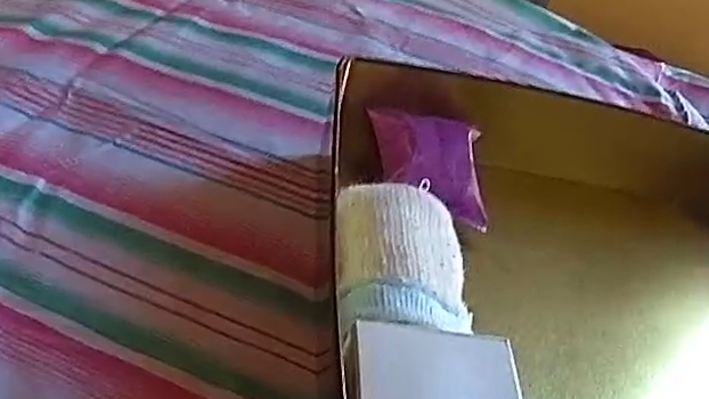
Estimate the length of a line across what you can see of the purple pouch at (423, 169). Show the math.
Real size ≈ 4.4 cm
Opposite edges: (378, 175), (475, 164)
Size in pixels = √((475 − 378)² + (175 − 164)²) = 98 px
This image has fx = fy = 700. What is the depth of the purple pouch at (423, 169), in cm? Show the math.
Distance from the camera = focal length × real size / size in pixels = 700 × 4.4 / 98 = 31.4 cm
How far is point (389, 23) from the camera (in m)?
0.456
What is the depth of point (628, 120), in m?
0.327
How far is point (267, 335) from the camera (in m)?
0.268
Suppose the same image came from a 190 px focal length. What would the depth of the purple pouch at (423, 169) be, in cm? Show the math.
Distance from the camera = focal length × real size / size in pixels = 190 × 4.4 / 98 = 8.5 cm
